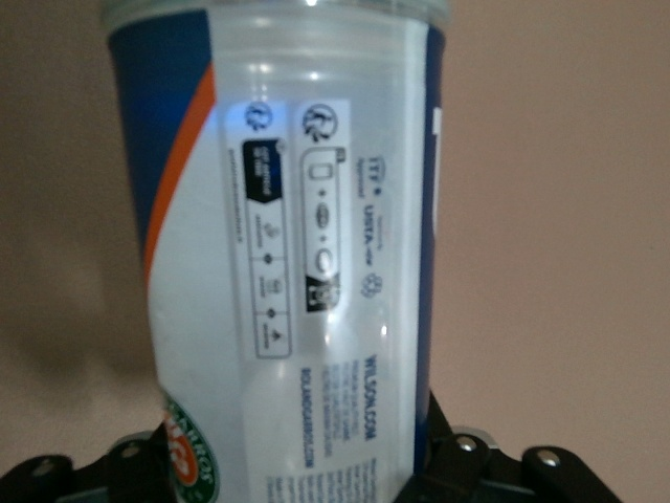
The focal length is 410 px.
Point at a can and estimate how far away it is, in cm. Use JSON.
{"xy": [283, 119], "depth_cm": 7.0}
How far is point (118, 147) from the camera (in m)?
0.135
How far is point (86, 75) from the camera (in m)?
0.129
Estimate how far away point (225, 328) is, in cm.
7.8
